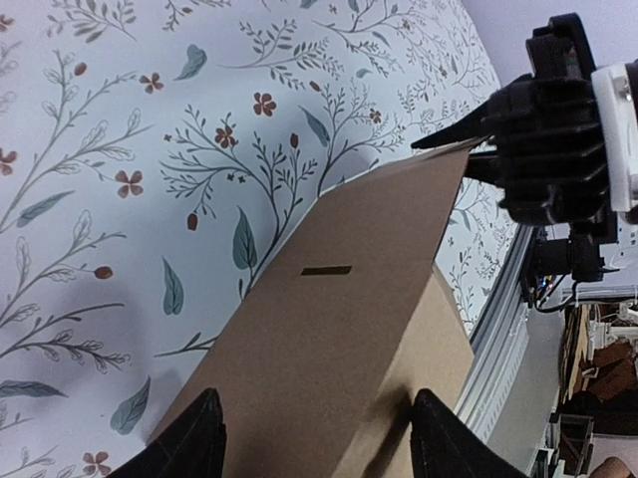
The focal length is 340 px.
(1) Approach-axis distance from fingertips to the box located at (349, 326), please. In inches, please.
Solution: 1.0 inches.
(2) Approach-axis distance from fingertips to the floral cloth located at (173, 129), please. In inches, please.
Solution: 3.9 inches.
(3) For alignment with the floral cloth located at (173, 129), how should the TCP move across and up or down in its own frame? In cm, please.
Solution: 7.2 centimeters to the left and 6.9 centimeters up.
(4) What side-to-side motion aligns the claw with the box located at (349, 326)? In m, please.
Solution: 0.011 meters to the right.
